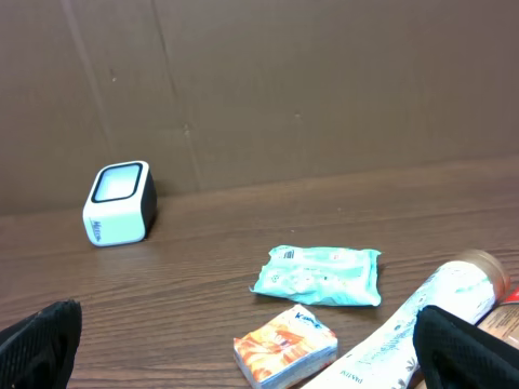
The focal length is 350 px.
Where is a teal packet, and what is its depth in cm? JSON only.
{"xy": [319, 276], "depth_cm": 34.9}
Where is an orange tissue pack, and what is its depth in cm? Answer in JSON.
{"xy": [288, 349], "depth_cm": 27.0}
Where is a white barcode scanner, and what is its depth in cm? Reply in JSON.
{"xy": [119, 210], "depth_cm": 51.5}
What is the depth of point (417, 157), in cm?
61.6
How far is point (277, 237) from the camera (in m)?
0.475
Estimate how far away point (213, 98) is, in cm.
60.2
